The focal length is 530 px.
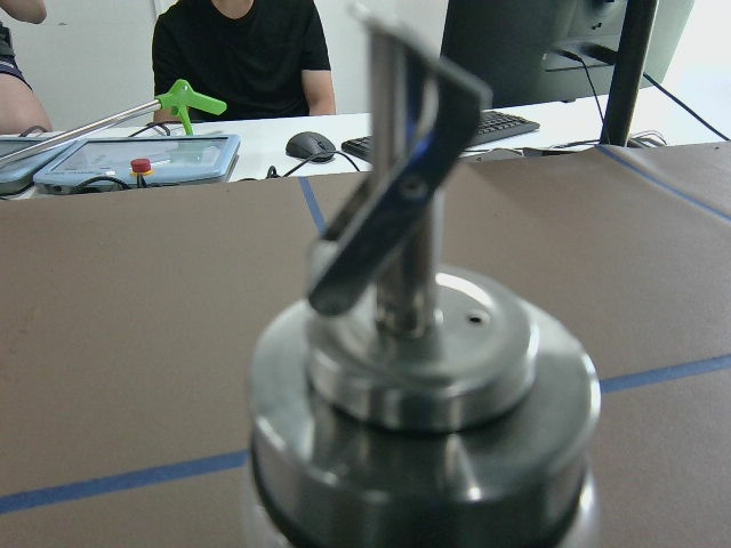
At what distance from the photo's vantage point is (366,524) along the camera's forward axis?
12.5 centimetres

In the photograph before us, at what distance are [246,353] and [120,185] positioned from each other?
22.08 inches

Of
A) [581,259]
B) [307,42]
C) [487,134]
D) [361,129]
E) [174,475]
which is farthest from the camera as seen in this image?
[307,42]

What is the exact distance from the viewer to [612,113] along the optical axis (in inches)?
30.82

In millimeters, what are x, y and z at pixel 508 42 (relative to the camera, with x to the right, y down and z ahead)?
(196, -317, 730)

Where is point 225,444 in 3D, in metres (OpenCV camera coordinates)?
(-0.073, 0.089, 0.274)

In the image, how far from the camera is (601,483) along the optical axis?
0.26 meters

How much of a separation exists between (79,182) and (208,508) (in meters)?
0.72

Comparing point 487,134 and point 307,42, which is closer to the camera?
point 487,134

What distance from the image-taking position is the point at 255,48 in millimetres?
1360

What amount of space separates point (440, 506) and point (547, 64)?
2.600ft

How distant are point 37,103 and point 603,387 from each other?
4.645ft

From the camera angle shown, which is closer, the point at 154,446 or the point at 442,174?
the point at 442,174

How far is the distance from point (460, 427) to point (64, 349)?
0.30 meters

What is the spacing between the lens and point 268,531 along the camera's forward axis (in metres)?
0.14

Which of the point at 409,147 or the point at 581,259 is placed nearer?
the point at 409,147

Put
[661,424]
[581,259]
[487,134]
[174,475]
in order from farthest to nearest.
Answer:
[487,134], [581,259], [661,424], [174,475]

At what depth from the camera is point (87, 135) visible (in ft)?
3.33

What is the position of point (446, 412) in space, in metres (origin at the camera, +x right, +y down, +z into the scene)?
(0.020, 0.035, 0.130)

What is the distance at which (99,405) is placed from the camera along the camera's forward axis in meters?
0.30

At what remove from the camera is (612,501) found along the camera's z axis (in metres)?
0.25

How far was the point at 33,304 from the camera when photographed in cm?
38.4

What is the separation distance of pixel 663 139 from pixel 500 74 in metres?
0.47
